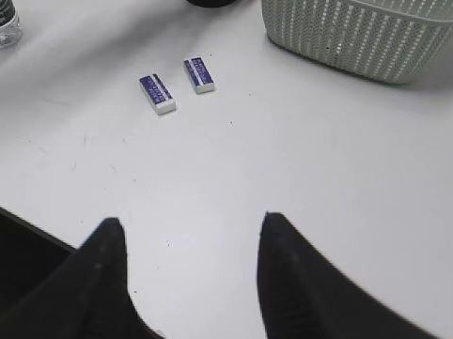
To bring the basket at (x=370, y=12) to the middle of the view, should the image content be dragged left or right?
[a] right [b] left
[b] left

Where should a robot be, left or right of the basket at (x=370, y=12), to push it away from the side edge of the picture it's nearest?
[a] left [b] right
[b] right

